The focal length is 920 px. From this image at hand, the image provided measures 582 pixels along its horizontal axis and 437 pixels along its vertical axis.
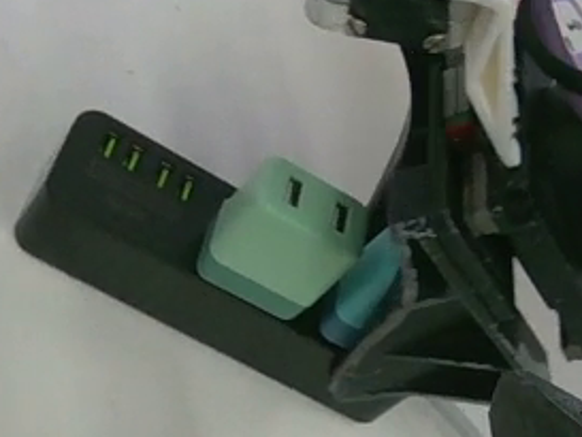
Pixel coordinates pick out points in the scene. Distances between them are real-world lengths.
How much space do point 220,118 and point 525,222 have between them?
0.190 metres

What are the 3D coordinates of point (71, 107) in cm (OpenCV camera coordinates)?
(-8.7, -4.3, 36.1)

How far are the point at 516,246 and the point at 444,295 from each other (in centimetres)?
2.6

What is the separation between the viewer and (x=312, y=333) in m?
0.327

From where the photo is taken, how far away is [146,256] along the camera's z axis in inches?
12.14

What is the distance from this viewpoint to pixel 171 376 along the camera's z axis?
1.073ft

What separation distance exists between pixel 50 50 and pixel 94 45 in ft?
0.069

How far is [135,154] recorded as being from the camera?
323 mm

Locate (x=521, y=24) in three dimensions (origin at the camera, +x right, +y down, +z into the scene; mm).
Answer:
(64, -54, 267)

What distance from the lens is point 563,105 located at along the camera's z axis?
0.263 meters

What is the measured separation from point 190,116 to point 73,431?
151 millimetres

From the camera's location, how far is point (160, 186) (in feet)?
1.054

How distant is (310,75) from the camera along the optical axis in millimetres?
447

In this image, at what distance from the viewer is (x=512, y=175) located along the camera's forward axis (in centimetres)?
24.2

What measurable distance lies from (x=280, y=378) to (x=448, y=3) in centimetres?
17.4

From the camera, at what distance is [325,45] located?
0.464 meters

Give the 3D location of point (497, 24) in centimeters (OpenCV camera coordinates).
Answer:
(4.8, -4.5, 22.1)

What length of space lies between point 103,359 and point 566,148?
166 mm
